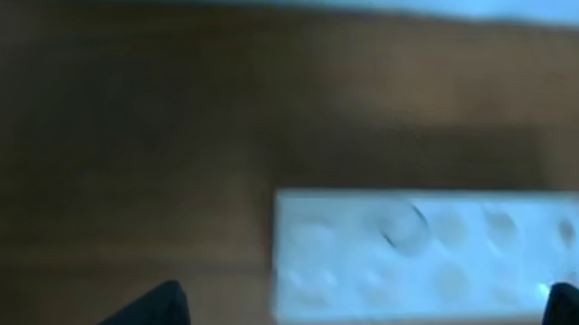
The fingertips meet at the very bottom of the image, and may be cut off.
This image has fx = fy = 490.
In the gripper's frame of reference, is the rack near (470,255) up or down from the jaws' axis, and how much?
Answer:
down: 7.0 centimeters
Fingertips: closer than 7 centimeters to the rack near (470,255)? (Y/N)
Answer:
N
